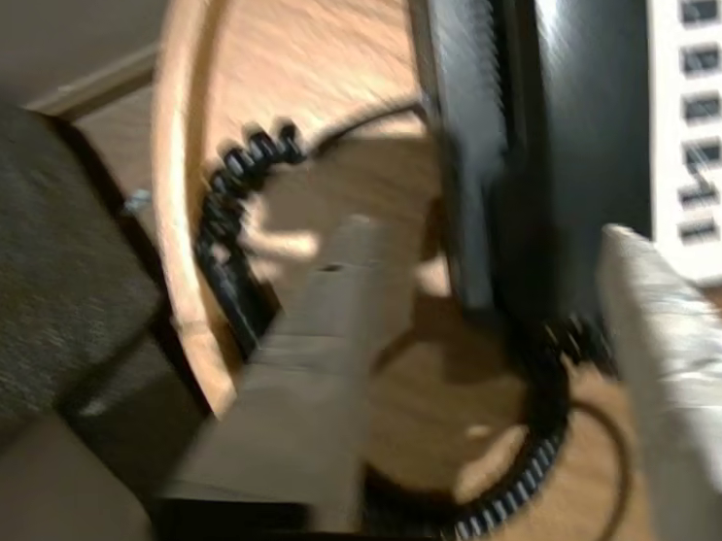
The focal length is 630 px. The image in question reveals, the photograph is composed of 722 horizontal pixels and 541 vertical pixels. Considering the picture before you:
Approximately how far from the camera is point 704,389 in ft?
0.294

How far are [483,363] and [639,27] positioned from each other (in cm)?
13.6

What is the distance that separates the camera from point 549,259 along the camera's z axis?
0.624ft

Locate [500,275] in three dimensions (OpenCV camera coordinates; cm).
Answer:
(4.5, 0.2, 19.8)

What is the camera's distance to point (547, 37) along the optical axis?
0.173 m

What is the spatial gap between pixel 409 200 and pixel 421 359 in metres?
0.063

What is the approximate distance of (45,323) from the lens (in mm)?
493

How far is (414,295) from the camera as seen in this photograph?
0.814 feet

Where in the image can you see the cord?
[237, 197]

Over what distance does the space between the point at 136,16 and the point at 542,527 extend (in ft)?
1.822

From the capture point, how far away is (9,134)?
604 mm

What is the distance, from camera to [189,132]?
0.235 meters

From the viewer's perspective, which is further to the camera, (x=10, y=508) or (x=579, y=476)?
(x=10, y=508)

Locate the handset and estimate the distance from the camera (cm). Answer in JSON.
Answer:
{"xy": [577, 110], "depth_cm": 17.9}

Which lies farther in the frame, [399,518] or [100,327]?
[100,327]

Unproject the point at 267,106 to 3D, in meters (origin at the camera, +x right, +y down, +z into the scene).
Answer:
(-0.033, -0.060, 0.240)

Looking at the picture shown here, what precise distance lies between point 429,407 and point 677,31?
161 mm

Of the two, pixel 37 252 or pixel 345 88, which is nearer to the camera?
pixel 345 88

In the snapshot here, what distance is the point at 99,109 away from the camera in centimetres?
74.8
